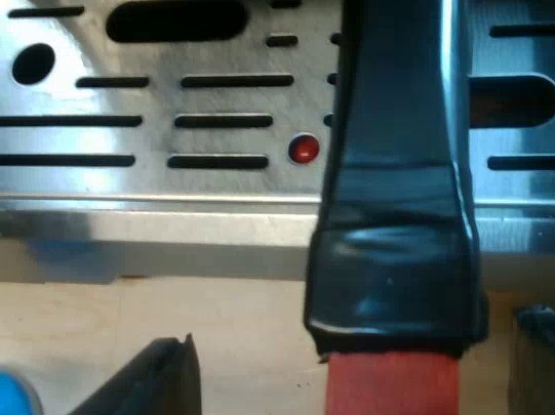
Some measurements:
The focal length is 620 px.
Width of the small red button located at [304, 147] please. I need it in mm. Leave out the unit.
11
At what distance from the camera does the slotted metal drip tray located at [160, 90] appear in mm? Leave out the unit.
229
